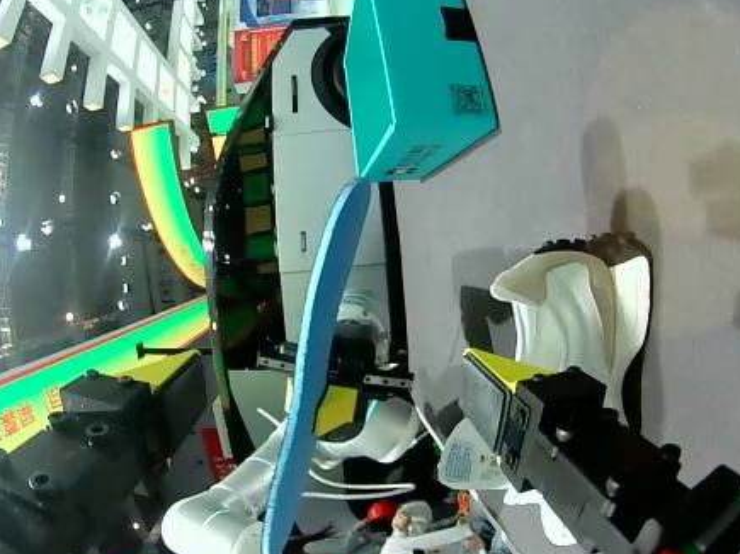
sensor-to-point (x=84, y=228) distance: 471 centimetres.
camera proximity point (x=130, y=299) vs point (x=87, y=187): Point (x=87, y=187).
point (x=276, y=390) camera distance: 274 centimetres.
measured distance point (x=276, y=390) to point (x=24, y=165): 499 centimetres.
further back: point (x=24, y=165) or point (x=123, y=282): Point (x=123, y=282).
